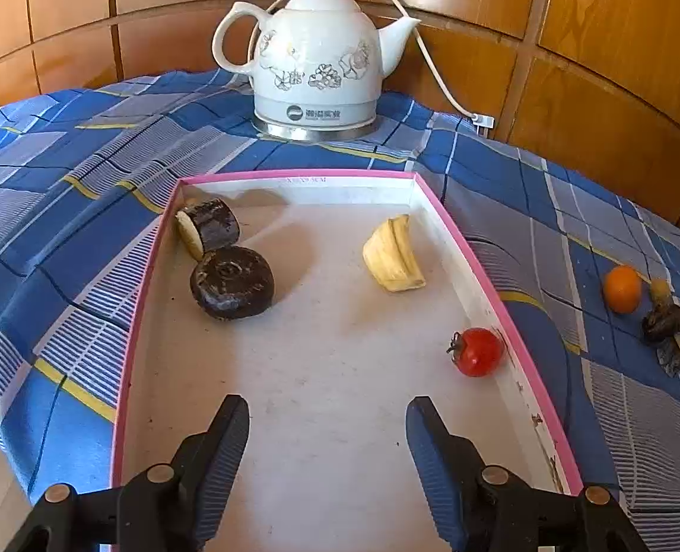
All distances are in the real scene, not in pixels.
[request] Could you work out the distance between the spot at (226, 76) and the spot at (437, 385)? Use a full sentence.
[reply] Measured in 3D, the distance from the spot at (226, 76) to the spot at (437, 385) is 61.5 centimetres.
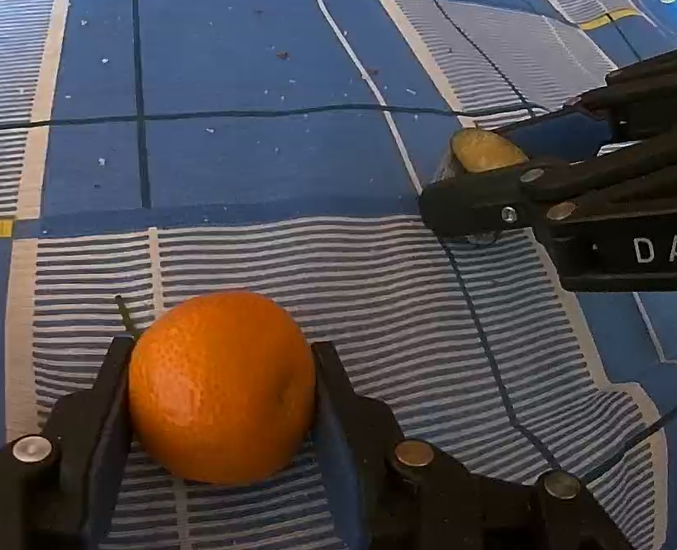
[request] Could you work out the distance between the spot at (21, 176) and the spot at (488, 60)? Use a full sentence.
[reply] Measured in 3D, the distance from the spot at (21, 176) to the spot at (488, 60) is 22.8 centimetres.
